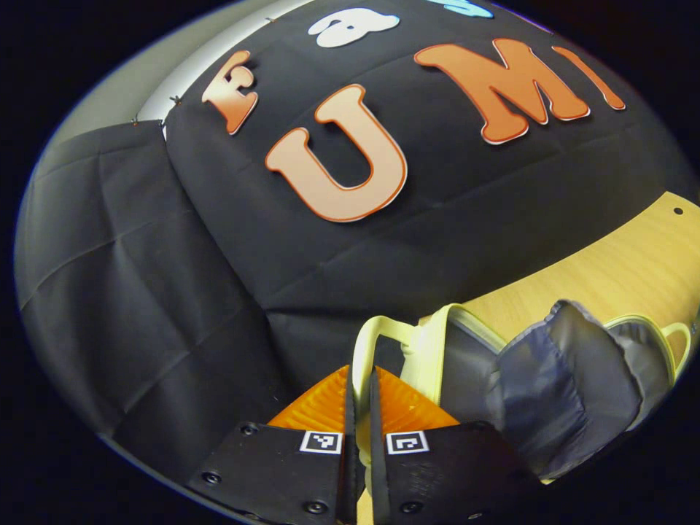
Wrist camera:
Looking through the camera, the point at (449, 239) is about 53 centimetres away.
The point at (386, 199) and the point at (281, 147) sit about 30 centimetres from each other.
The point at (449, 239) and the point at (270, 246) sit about 48 centimetres from each other.
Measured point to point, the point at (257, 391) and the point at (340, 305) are 40 centimetres apart.
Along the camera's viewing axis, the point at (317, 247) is 62 centimetres out.
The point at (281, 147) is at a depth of 50 centimetres.
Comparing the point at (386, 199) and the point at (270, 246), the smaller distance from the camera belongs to the point at (386, 199).
